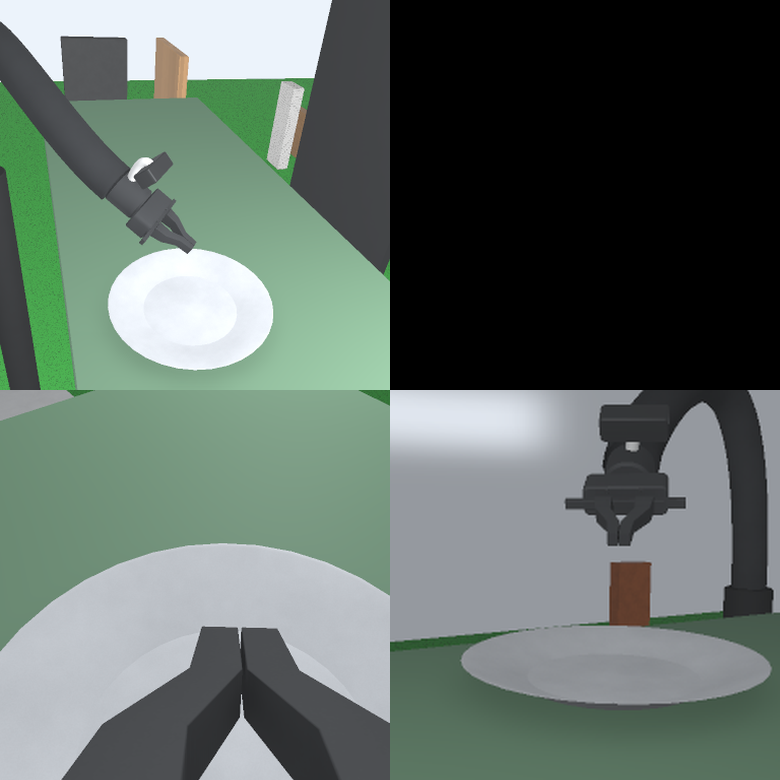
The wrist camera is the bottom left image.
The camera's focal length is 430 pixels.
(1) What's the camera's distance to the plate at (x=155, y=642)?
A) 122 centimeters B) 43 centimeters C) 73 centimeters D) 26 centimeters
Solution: D) 26 centimeters
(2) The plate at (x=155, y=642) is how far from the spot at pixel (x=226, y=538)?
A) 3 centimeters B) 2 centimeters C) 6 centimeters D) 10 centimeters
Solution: D) 10 centimeters
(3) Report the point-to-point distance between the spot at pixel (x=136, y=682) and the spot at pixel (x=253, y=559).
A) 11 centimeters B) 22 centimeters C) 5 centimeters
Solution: A) 11 centimeters
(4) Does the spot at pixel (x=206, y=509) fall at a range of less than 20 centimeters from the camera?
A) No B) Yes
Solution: A) No
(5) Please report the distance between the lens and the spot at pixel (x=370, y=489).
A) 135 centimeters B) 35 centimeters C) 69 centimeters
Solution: B) 35 centimeters
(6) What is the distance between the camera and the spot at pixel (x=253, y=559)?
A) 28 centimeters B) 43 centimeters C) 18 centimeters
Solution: A) 28 centimeters
